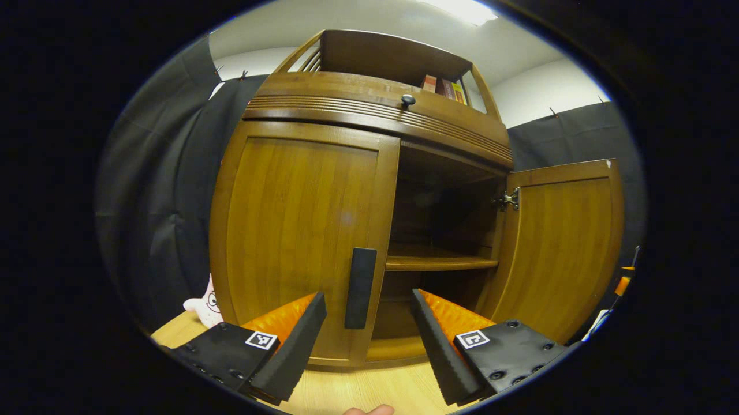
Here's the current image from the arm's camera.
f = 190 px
- closest between pixel <402, 322> and the shelf seen at <441, 263>: The shelf seen at <441, 263>.
- measured depth of the shoe cabinet seen at <369, 115>: 265 mm.
- distance the shelf seen at <441, 263> to the shoe cabinet seen at <369, 115>: 319 mm.
- nearer of pixel <250, 131> and pixel <369, 101>: Pixel <250, 131>.
- distance camera to pixel <466, 266>: 305 mm.
- distance from camera to pixel <309, 185>: 245 mm.
- pixel <482, 245> depth: 395 mm.
- lens-to-pixel <233, 159> distance: 215 mm.
